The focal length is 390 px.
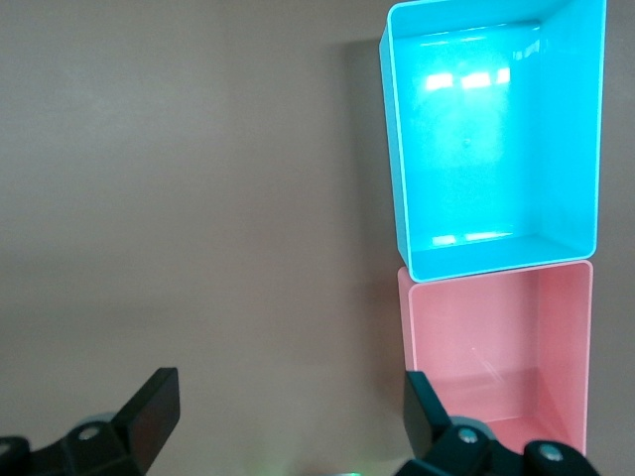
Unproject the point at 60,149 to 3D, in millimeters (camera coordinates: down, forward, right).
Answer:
(-123, 516, -353)

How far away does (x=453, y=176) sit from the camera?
1.802 ft

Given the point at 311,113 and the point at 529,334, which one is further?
the point at 529,334

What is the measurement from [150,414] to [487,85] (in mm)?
559

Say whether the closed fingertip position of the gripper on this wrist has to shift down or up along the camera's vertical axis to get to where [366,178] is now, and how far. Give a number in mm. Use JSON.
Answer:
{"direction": "up", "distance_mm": 145}

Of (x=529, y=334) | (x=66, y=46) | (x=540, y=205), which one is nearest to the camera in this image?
(x=66, y=46)

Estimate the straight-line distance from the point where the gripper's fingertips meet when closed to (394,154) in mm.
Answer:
381

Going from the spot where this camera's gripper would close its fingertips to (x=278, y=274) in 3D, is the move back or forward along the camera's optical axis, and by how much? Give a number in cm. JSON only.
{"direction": "forward", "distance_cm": 40.5}

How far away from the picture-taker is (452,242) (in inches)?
22.51

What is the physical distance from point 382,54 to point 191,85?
0.251 meters

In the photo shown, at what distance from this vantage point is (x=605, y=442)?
65.6 cm

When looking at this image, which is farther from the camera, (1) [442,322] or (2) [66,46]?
(1) [442,322]

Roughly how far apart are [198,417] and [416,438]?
587 millimetres

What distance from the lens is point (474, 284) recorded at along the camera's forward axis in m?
0.583

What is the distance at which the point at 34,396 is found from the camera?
0.598 m

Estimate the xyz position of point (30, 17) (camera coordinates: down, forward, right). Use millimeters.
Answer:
(-279, 479, -364)

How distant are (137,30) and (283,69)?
0.191m

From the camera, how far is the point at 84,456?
3.80 inches

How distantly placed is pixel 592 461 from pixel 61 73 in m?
1.027

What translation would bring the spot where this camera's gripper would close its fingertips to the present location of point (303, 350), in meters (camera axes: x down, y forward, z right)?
(0.113, 0.435, -0.016)

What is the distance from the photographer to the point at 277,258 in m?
0.563

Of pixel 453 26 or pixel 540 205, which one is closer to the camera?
pixel 453 26

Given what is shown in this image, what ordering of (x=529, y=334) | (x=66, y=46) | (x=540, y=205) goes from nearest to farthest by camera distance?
1. (x=66, y=46)
2. (x=540, y=205)
3. (x=529, y=334)

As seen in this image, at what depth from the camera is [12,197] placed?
0.528 m

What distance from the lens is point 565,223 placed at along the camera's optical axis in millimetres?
514

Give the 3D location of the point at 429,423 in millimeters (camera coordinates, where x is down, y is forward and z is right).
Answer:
(55, 114, 33)

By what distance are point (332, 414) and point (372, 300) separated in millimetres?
206
